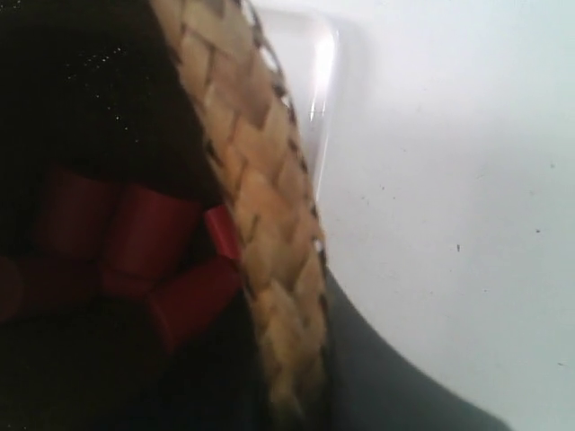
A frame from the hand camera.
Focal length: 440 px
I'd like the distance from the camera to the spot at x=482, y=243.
I'd estimate 0.335 metres.
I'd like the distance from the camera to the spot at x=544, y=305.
I'd estimate 0.333 metres.
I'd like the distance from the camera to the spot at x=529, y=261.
I'd estimate 0.334 metres.
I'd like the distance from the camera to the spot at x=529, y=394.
I'd estimate 0.333 metres.
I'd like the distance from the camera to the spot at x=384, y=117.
I'd estimate 0.340 metres.
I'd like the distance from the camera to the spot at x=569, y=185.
I'd estimate 0.333 metres.
